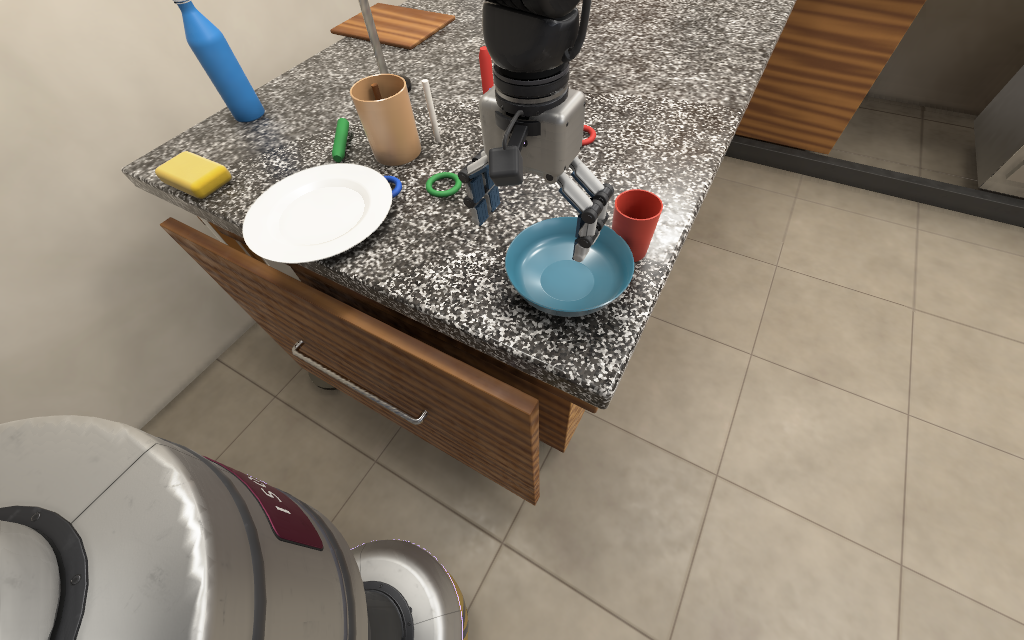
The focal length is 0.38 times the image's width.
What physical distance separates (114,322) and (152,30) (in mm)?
870

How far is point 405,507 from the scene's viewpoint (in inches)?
51.46

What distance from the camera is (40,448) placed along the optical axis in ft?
0.94

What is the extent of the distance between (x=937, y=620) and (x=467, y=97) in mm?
1782

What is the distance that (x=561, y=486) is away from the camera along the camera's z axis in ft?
4.32

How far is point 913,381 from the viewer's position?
4.755 feet

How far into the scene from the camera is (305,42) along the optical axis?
1502mm

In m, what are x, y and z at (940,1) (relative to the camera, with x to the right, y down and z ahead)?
(2.167, -1.611, 2.083)

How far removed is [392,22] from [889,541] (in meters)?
2.08

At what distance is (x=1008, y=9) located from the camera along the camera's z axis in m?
2.00

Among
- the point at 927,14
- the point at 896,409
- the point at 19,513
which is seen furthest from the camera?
the point at 927,14

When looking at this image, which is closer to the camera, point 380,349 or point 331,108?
point 380,349

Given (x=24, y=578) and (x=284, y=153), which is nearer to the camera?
(x=24, y=578)

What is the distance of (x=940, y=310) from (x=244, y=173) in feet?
7.74

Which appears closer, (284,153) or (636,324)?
(636,324)

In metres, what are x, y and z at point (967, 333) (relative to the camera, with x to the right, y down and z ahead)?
(1.708, 0.051, 1.545)

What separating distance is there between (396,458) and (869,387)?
166.5cm

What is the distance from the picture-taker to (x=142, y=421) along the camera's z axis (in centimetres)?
150.9

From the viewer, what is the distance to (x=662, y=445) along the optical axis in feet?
4.50

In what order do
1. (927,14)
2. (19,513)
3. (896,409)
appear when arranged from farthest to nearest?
(927,14)
(896,409)
(19,513)

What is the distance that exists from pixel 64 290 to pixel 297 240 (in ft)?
3.38

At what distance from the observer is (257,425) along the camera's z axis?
4.908 feet

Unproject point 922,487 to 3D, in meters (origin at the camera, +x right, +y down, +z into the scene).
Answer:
(1.251, 0.511, 1.255)
